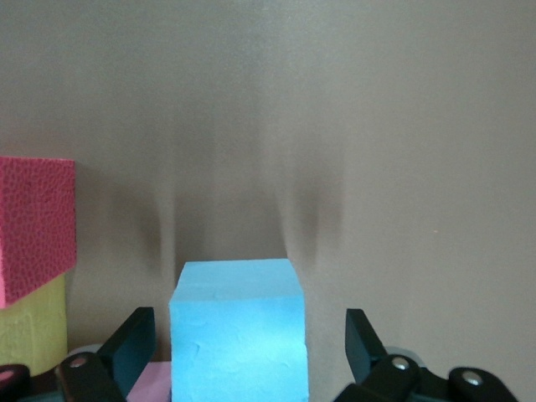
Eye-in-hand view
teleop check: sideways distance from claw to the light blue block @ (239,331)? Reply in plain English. I'd say 0.002 meters left.
